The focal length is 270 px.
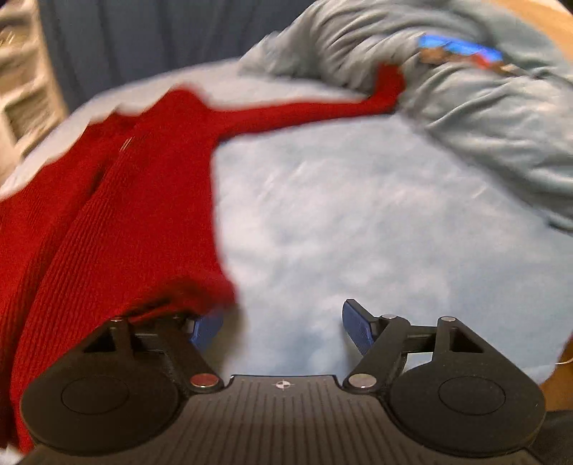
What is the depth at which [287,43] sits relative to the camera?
0.611 m

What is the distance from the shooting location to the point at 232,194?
11.42 inches

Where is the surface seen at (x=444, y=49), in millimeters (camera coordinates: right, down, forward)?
(260, -309, 296)

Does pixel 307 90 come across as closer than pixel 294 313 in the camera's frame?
No

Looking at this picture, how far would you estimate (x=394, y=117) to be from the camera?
1.429ft

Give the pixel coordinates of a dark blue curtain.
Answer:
[143, 43]

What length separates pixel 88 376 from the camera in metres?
0.048

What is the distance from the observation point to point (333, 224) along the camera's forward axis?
247 millimetres

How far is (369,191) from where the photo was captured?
28.1cm

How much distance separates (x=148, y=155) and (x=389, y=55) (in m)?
0.460

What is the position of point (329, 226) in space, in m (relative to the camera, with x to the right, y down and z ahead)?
(0.041, -0.012, 0.245)

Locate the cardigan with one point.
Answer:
(118, 214)

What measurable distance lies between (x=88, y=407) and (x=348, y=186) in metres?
0.291

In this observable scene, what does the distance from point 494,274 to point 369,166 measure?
0.196 m

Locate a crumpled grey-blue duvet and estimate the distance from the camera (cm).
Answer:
(483, 107), 26.4 cm

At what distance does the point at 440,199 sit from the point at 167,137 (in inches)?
15.44

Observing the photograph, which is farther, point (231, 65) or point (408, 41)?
point (231, 65)

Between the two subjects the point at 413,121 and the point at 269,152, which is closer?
the point at 269,152

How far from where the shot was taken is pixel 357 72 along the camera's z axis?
497 millimetres

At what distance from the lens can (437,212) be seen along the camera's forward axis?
250 mm
